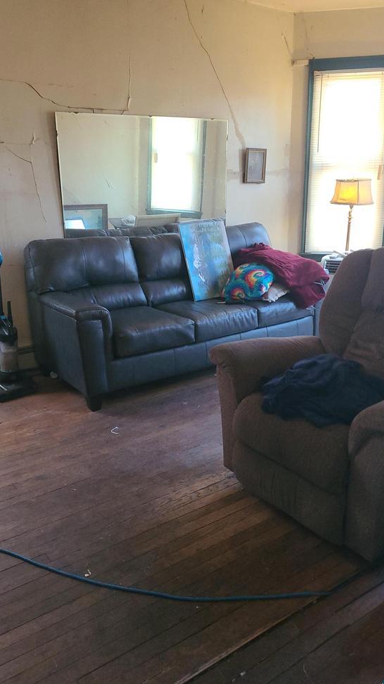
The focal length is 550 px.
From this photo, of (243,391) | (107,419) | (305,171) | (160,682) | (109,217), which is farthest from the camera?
(305,171)

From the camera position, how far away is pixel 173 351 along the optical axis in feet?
11.1

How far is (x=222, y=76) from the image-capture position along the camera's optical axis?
4325 mm

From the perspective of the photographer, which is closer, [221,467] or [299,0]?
[221,467]

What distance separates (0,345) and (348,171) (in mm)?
3234

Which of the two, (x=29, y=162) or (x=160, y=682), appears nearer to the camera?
(x=160, y=682)

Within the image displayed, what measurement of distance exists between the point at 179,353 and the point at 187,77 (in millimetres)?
2186

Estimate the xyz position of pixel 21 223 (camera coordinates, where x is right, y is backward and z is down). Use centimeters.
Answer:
(-111, -358, -77)

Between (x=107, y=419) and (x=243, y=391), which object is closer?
(x=243, y=391)

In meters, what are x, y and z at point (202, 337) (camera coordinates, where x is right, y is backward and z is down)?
(0.07, -3.46, -0.03)

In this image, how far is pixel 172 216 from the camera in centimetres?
424

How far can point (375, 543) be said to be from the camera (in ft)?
6.10

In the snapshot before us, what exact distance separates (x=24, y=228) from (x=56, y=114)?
2.50 ft

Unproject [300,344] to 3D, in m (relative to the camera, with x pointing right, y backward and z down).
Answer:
(0.49, -2.48, 0.01)

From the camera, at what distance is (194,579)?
1.86 m

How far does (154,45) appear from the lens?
154 inches

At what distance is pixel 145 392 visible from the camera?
11.3ft

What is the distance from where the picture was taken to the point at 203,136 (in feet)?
14.1

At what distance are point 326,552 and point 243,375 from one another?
731mm

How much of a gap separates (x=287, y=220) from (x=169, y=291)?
1763mm

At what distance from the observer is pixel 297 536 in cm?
206

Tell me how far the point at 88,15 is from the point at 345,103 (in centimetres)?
223

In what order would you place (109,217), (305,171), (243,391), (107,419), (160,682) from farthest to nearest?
1. (305,171)
2. (109,217)
3. (107,419)
4. (243,391)
5. (160,682)
